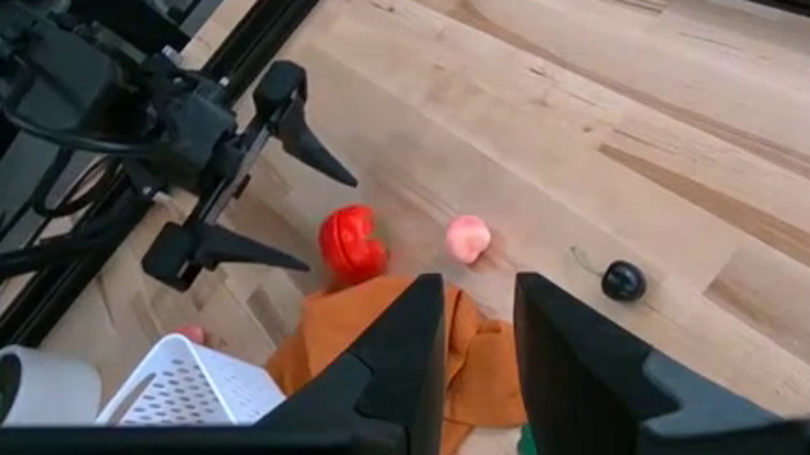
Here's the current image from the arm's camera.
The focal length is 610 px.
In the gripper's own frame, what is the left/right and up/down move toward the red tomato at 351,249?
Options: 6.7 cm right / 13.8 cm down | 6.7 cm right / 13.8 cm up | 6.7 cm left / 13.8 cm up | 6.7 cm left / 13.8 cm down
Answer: 6.7 cm left / 13.8 cm down
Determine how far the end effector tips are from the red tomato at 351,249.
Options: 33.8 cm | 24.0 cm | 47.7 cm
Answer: 33.8 cm
